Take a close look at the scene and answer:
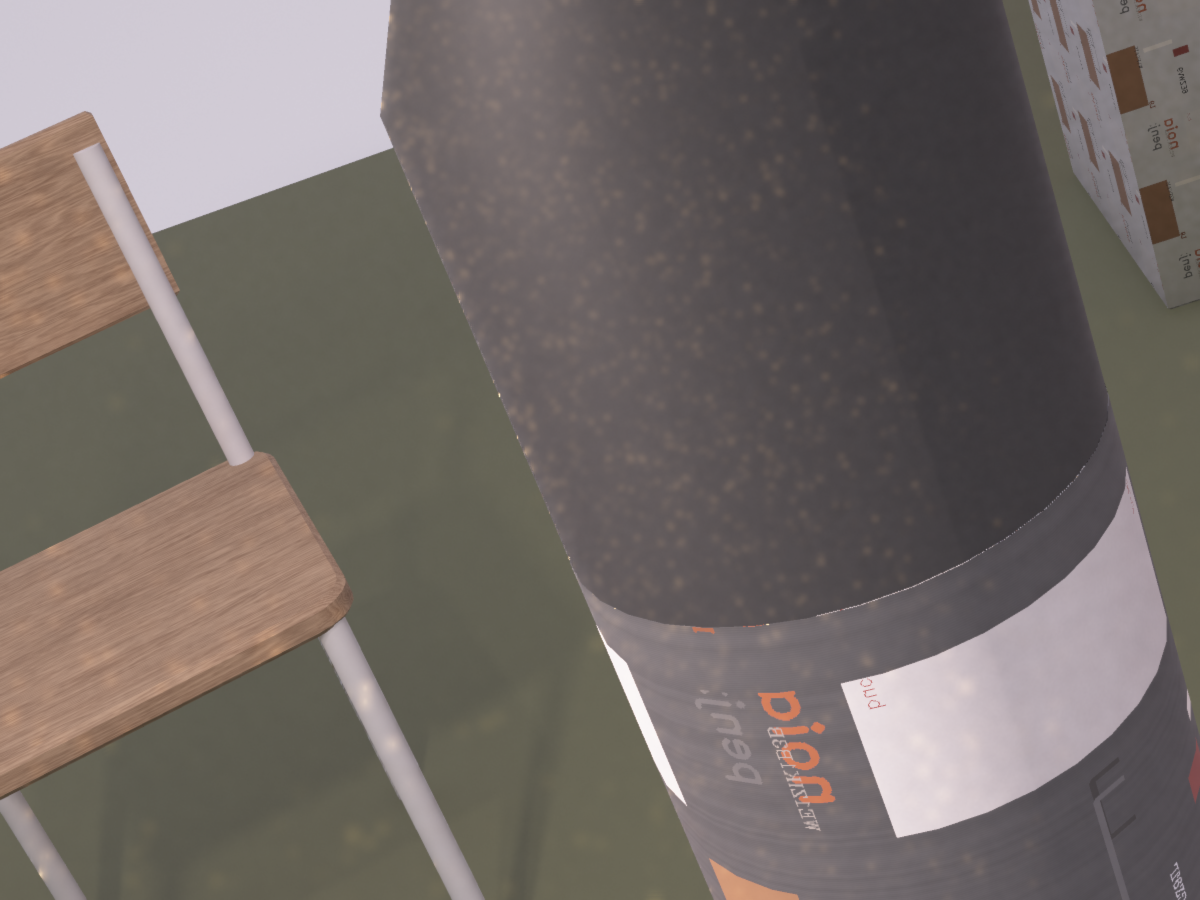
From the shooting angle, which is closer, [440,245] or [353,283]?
[440,245]

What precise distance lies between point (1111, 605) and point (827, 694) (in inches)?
1.80

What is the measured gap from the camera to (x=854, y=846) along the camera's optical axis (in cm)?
28.4

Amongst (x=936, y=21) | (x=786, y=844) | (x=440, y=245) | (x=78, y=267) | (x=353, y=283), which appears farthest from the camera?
(x=353, y=283)

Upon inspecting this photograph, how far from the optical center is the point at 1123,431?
2332 mm

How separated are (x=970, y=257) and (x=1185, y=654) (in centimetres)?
177.1

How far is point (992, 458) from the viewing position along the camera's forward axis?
0.852ft

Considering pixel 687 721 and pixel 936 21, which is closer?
pixel 936 21

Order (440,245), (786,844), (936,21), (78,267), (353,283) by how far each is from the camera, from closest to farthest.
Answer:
(936,21), (440,245), (786,844), (78,267), (353,283)

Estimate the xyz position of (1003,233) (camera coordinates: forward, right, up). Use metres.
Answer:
(0.254, 0.054, 0.029)

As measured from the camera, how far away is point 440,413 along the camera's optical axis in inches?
123.30

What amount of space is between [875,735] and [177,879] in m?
2.060

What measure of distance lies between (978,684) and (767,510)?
4.2 cm

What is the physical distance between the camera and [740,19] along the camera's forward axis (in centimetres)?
22.9

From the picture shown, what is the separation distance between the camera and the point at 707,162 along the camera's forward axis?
0.234m

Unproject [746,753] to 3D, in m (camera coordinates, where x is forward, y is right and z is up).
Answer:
(0.282, 0.022, -0.045)

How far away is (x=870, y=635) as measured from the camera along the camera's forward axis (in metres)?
0.265

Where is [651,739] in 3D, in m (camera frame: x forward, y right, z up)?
(0.305, 0.008, -0.046)

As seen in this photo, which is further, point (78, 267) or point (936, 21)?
point (78, 267)

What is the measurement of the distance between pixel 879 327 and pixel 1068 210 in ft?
9.239

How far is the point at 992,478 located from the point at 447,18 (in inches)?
3.76

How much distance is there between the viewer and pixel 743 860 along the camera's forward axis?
0.299 meters

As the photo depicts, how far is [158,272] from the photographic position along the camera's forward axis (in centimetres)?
190.0
